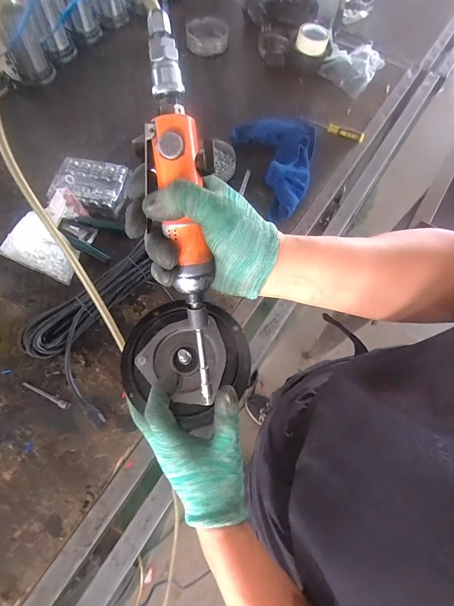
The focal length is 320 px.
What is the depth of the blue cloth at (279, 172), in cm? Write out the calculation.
Edges: (275, 118), (275, 224)
Physical span ≈ 27.7 cm
Span in the image = 224 - 118 = 106 px
Depth = focal length × physical span / span in the image = 320 × 27.7 / 106 = 83.6 cm
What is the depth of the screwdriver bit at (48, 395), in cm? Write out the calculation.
Edges: (21, 384), (69, 407)
Physical span ≈ 9.5 cm
Span in the image = √((69 - 21)² + (407 - 384)²) = 53 px
Depth = focal length × physical span / span in the image = 320 × 9.5 / 53 = 57.4 cm
